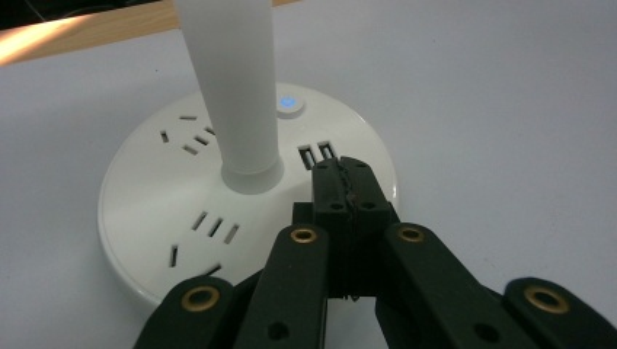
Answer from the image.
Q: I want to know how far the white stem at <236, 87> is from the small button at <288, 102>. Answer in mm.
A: around 65 millimetres
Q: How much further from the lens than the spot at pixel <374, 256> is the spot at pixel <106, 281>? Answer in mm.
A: around 49 millimetres
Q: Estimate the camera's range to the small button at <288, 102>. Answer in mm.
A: around 146 millimetres
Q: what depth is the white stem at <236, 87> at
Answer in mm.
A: around 83 millimetres
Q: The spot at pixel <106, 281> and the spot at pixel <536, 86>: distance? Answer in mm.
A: around 275 millimetres
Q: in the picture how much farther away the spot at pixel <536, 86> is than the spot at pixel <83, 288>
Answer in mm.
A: around 89 millimetres
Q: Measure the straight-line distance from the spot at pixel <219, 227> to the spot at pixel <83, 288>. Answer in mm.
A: around 68 millimetres
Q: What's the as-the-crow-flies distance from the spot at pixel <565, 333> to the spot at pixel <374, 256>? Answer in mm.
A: around 38 millimetres
